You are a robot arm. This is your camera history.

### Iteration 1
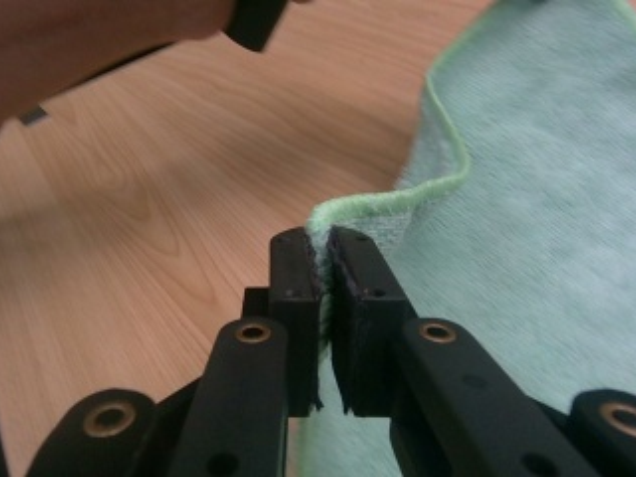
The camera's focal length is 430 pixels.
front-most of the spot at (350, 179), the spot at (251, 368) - the spot at (251, 368)
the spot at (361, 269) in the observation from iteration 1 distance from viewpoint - 86 millimetres
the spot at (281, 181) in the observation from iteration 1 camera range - 250 millimetres

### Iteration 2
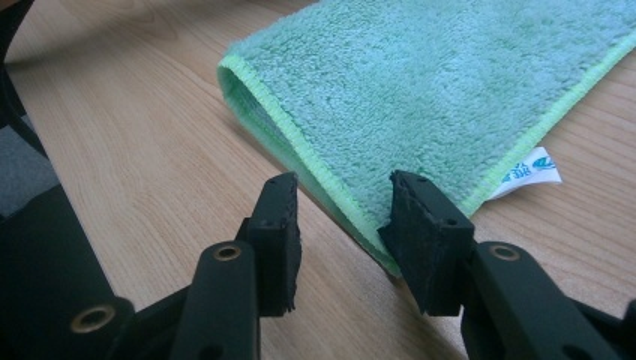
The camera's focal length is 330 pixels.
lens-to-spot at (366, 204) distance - 116 millimetres
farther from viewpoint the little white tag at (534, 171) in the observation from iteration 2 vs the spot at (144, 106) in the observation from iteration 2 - the spot at (144, 106) in the observation from iteration 2

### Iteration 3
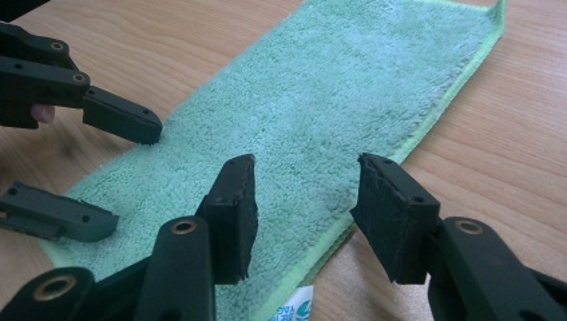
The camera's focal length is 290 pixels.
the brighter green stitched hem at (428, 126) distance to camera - 129 millimetres
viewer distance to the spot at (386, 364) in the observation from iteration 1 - 78 millimetres

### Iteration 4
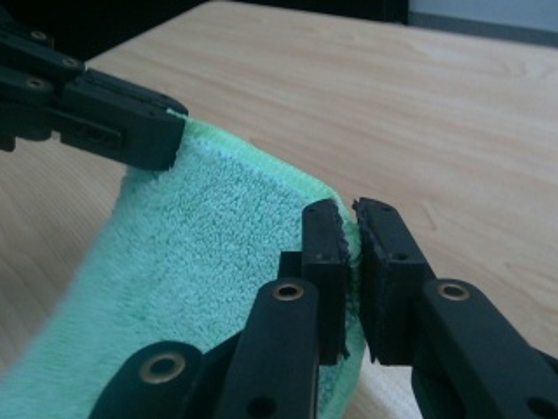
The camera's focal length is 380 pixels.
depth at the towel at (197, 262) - 121 millimetres

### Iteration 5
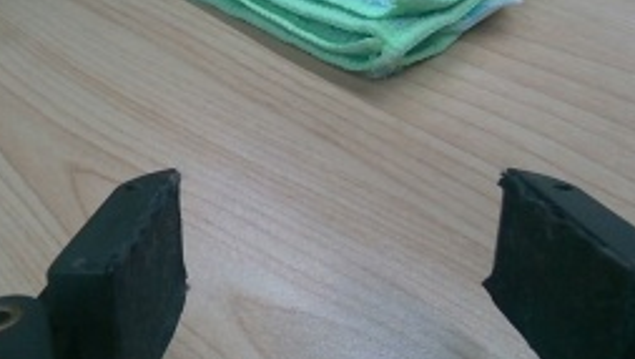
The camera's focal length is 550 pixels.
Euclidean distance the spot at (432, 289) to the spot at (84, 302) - 89 millimetres
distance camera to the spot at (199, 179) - 159 millimetres
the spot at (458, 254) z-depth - 138 millimetres
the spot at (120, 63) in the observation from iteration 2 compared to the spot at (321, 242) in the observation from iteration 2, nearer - the spot at (321, 242) in the observation from iteration 2
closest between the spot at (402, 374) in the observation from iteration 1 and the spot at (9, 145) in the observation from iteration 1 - the spot at (402, 374) in the observation from iteration 1
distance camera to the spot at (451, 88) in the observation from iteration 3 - 139 millimetres
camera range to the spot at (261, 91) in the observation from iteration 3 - 178 millimetres
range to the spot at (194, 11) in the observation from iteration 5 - 215 millimetres
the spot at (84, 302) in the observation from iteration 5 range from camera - 63 millimetres
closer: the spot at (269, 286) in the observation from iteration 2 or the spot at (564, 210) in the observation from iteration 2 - the spot at (269, 286) in the observation from iteration 2
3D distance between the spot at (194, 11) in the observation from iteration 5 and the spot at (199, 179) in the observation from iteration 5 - 88 millimetres
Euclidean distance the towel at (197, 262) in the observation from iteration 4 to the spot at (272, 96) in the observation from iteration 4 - 240 millimetres
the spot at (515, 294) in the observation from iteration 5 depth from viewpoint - 92 millimetres
